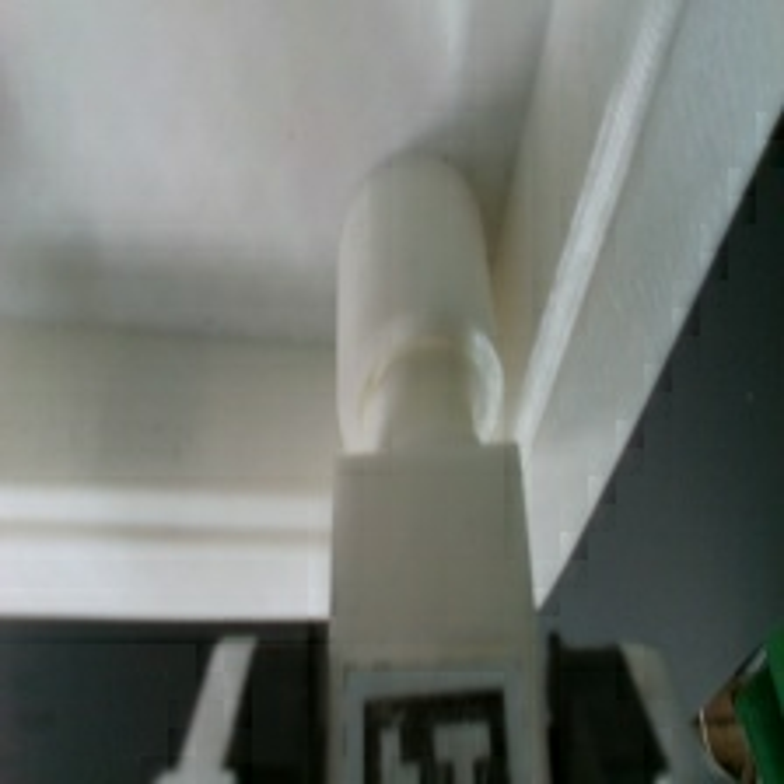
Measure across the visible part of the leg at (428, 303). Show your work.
Actual size ≈ 2.9 cm
Edges: (341, 309), (487, 300)
Size in the image = sqrt((487 - 341)^2 + (309 - 300)^2) = 146 px
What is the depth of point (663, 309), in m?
0.10
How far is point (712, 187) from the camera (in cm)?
9.1
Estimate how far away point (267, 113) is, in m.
0.11
